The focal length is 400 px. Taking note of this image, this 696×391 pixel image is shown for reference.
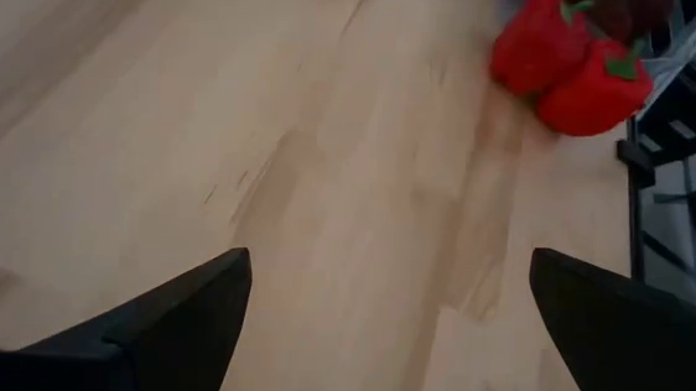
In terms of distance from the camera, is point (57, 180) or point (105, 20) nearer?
point (57, 180)

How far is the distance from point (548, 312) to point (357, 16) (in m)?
0.281

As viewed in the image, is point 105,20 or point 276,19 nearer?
point 105,20

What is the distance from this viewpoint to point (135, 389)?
0.202 feet

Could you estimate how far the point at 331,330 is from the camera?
0.733 feet

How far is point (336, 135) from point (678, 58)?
422 mm

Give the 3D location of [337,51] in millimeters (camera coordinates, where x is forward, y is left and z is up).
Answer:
(296, 8, 106)

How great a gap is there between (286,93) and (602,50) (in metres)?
0.266

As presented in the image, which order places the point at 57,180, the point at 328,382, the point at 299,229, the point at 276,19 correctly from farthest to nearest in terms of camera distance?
the point at 276,19
the point at 299,229
the point at 328,382
the point at 57,180

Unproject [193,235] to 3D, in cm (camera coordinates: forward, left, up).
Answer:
(20.9, 8.0, -2.1)

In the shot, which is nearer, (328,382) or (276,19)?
(328,382)

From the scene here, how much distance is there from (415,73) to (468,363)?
21.9 centimetres

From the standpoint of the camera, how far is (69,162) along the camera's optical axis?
196 mm

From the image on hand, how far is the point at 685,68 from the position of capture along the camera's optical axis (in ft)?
1.726

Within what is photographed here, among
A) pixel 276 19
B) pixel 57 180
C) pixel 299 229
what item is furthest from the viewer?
pixel 276 19

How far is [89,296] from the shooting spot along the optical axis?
181 mm

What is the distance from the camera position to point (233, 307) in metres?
0.095

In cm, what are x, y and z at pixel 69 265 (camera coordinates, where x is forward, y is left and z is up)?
(18.2, 12.5, -3.2)

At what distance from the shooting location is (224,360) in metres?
0.092

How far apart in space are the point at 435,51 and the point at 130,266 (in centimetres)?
28.3

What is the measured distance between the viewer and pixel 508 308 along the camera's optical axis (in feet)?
0.930

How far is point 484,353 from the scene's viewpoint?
26.2 centimetres

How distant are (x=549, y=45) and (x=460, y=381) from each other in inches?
10.50
